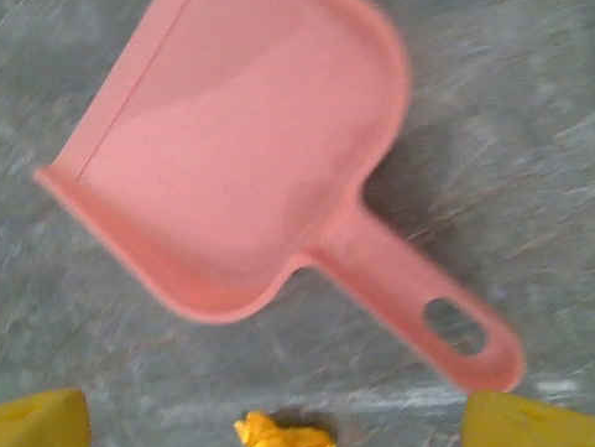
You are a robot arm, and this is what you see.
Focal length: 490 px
For this image, determine the depth of the pink dustpan at [245, 147]. In centimeters, please. Reply in plain English. The camera is separated from the pink dustpan at [245, 147] by 20.9 cm.
For this image, determine the depth of point [468, 66]. In centimeters, please. Reply in plain English. The camera is separated from point [468, 66] by 18.7 cm.
For this image, determine the depth of point [41, 45]. In centimeters, please. Reply in plain English. The camera is separated from point [41, 45] by 22.7 cm.
For this image, determine the depth of point [532, 375]. In centimeters, please. Reply in plain English. The camera is separated from point [532, 375] by 19.7 cm.
For this image, determine the depth of point [214, 419]. In centimeters, please. Reply in plain English. The camera is separated from point [214, 419] by 23.3 cm.
For this image, determine the depth of point [495, 291]. In centimeters, please. Reply in plain English. The camera is separated from point [495, 291] by 19.6 cm.
Depth reading at point [215, 381] (centimeters)? Reply in plain English. Measured from the camera, point [215, 381] is 23.0 cm away.
